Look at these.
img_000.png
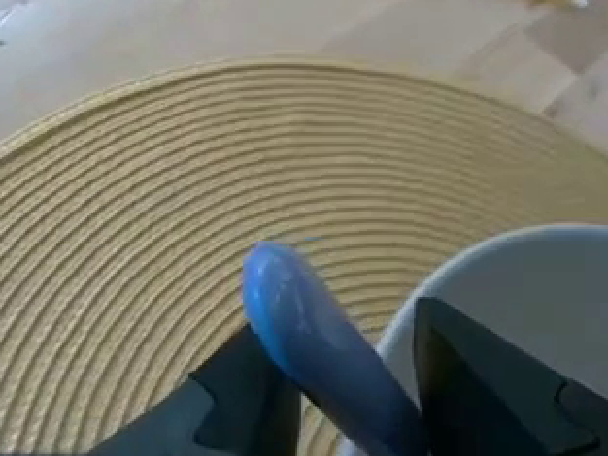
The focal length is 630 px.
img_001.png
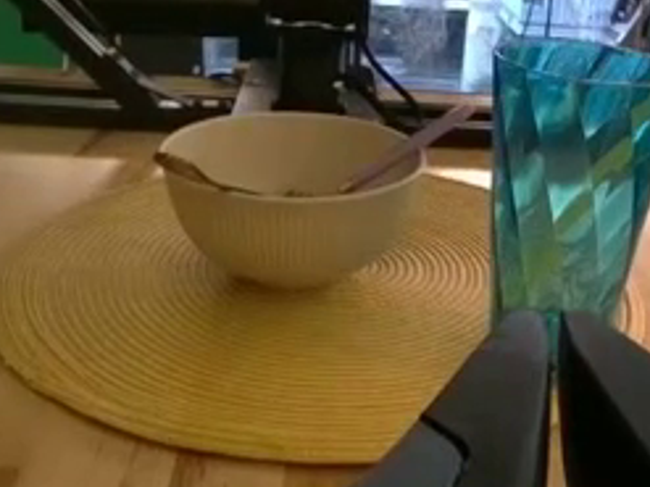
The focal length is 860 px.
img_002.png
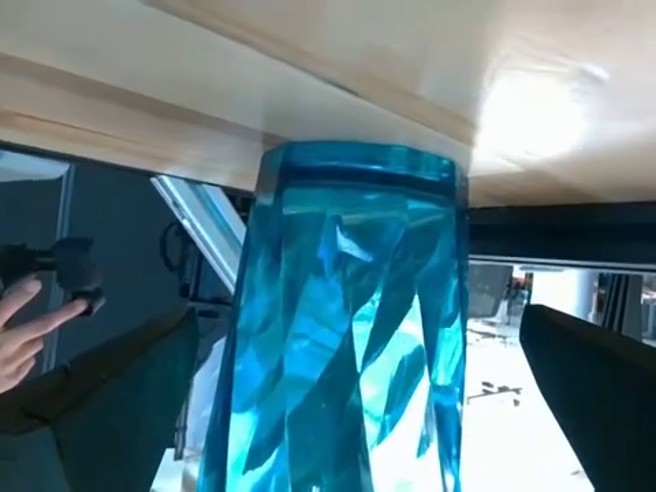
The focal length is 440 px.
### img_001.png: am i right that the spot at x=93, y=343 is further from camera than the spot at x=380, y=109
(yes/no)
No

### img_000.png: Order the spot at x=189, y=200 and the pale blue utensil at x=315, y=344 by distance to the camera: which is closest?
Of the spot at x=189, y=200 and the pale blue utensil at x=315, y=344, the camera is closer to the pale blue utensil at x=315, y=344.

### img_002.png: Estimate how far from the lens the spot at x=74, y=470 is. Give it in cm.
The photo places the spot at x=74, y=470 at a depth of 6.2 centimeters.

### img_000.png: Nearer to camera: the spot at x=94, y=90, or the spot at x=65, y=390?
Of the spot at x=94, y=90 and the spot at x=65, y=390, the lower depth value goes to the spot at x=65, y=390.

